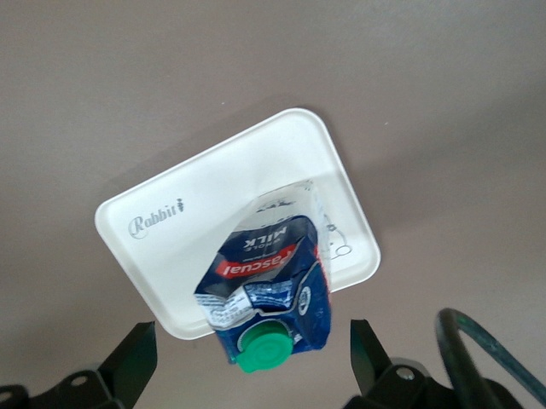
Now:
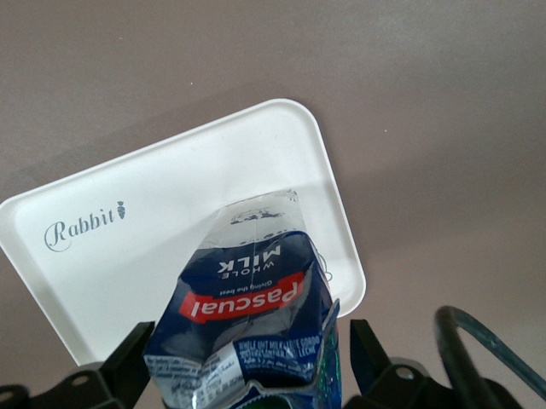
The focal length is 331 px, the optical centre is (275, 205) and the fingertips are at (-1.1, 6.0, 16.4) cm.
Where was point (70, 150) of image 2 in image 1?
[141, 163]
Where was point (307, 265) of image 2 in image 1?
[299, 239]
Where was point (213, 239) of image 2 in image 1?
[243, 224]
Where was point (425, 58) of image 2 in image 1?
[416, 57]
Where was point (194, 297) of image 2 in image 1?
[226, 263]
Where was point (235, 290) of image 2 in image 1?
[253, 258]
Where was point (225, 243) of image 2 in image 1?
[251, 226]
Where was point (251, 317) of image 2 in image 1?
[259, 273]
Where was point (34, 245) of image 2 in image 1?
[123, 235]
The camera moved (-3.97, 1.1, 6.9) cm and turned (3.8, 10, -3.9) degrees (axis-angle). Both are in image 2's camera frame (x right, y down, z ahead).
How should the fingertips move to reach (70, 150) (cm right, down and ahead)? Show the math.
In image 1: (141, 163)
Lens distortion: small
Without the rotation = (141, 163) rotated by (-3.8, -10, 3.9) degrees = (72, 171)
Shift in y = 171 - 150 = 21 px
Pixels from centre = 171 - 205 = -34 px
Depth = (focal length * move down - pixels from centre * move ahead) / shift = (331 * 1.1 - (-34) * 6.9) / 21 = (364.1 - (-234.6)) / 21 = 598.7 / 21 = 28.5 cm
Right of the camera ≈ -17.8 cm
Down from the camera ≈ -4.8 cm
From the fingertips = (right, down, depth) - fingertips = (-17.8, -4.8, 28.5) - (-1.1, 6.0, 16.4) = (-16.7, -10.8, 12.1) cm
Between the fingers? no
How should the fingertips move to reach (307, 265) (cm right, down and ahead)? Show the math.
In image 1: (299, 239)
Lens distortion: small
Without the rotation = (299, 239) rotated by (-3.8, -10, 3.9) degrees = (238, 261)
Shift in x = 238 - 307 = -69 px
Pixels from centre = 238 - 275 = -37 px
Depth = (focal length * move right - pixels from centre * move ahead) / shift = (331 * (-3.97) - (-37) * 6.9) / (-69) = (-1314.07 - (-255.3)) / (-69) = -1058.77 / (-69) = 15.3 cm
Right of the camera = (x - centre x) * depth / focal length = (307 - 275) * 15.3 / 331 = 1.5 cm
Down from the camera = (y - centre y) * depth / focal length = (265 - 205) * 15.3 / 331 = 2.8 cm
From the fingertips = (right, down, depth) - fingertips = (1.5, 2.8, 15.3) - (-1.1, 6.0, 16.4) = (2.6, -3.2, -1.1) cm
Between the fingers? no
